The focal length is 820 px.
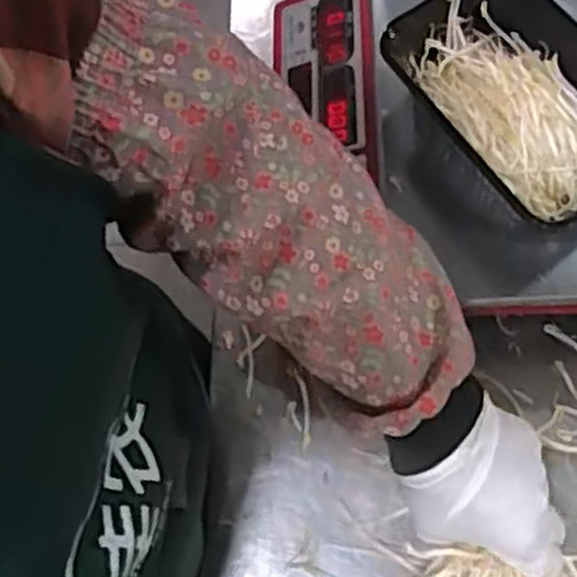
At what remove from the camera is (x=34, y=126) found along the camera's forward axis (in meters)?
0.32

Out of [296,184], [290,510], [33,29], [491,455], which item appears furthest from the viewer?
[290,510]

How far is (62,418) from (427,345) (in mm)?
205

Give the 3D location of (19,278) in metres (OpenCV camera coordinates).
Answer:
(-0.095, -0.005, 0.311)

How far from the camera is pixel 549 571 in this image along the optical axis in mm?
505

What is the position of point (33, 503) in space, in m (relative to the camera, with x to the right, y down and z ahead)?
(-0.089, 0.073, 0.323)

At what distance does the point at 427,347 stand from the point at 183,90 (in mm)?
201

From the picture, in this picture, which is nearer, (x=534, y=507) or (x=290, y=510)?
(x=534, y=507)

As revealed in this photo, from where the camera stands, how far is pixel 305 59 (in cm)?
67.0

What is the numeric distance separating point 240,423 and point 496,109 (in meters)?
0.29

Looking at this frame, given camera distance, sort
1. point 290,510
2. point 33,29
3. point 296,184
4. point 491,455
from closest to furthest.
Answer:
point 33,29 < point 296,184 < point 491,455 < point 290,510

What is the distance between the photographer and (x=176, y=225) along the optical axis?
419mm

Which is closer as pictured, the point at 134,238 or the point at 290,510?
the point at 134,238

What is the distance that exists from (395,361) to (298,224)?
9.5cm

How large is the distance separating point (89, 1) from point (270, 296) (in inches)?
6.86

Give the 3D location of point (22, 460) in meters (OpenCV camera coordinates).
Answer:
(-0.093, 0.058, 0.320)

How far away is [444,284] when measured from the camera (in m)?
0.46

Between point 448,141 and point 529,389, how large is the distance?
0.649 feet

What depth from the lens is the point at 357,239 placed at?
1.447 feet

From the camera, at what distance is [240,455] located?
0.62m

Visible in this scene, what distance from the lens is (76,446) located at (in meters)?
0.35

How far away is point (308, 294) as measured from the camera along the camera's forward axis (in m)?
0.43
